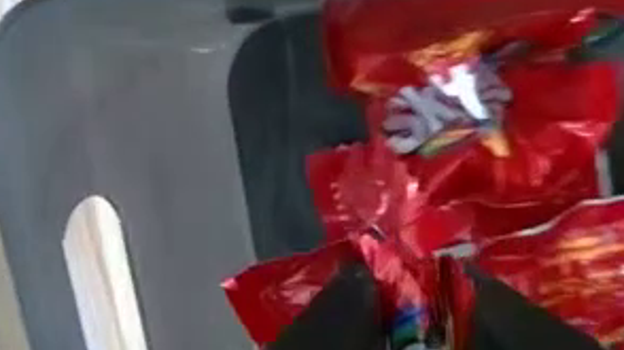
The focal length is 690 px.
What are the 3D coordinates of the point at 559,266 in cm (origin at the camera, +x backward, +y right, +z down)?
(-15.3, 5.6, 2.1)

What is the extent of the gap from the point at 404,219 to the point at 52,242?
0.241ft

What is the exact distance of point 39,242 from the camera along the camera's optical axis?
5.27 inches

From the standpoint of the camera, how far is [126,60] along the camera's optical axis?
0.471 feet

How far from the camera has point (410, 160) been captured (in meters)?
0.16

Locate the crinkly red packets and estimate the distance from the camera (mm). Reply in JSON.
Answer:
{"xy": [559, 206], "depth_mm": 153}

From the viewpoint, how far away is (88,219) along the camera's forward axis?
144mm

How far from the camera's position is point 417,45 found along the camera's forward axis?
15.1 cm

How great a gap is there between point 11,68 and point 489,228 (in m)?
0.10

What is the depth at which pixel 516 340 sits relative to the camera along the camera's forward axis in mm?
76

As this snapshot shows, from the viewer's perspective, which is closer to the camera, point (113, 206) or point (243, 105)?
point (113, 206)

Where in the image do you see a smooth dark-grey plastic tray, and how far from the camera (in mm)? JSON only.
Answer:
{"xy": [122, 100], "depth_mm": 146}

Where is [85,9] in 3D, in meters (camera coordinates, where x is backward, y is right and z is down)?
(-0.120, -0.039, -0.029)

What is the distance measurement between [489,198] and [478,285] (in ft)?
0.20

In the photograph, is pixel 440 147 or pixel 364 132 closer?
pixel 440 147

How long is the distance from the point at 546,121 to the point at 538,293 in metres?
0.04

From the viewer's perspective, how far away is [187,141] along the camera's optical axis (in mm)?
201

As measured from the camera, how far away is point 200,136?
7.84 inches

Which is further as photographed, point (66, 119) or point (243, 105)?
point (243, 105)
